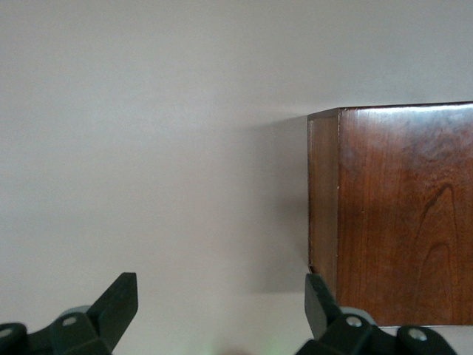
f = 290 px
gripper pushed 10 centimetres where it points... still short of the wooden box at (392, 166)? Yes
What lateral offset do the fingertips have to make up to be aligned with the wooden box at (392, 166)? It's 9 inches to the right.
